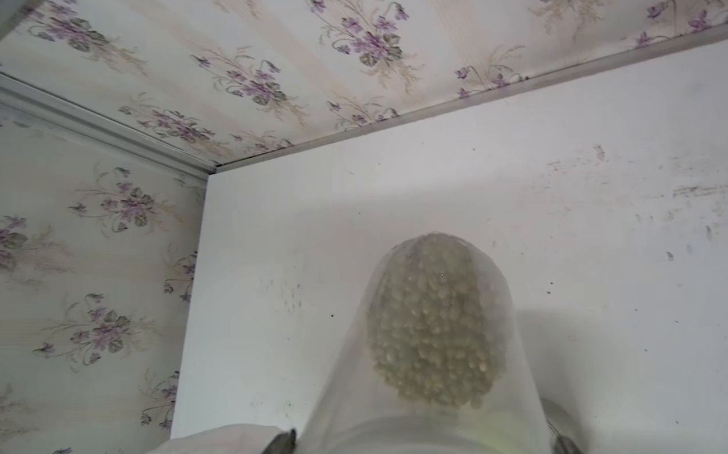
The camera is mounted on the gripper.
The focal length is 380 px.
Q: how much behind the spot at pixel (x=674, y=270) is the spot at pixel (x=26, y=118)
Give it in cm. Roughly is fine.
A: 36 cm
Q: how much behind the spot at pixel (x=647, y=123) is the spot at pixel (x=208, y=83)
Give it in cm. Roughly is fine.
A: 25 cm
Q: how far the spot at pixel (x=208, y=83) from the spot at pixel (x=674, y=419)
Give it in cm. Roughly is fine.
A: 72 cm
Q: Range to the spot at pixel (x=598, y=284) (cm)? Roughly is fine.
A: 38 cm
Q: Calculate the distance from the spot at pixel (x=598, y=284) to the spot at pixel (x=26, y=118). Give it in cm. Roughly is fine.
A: 86 cm
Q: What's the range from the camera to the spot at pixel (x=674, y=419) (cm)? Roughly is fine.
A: 31 cm
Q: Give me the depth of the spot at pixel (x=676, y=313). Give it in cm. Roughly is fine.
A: 33 cm
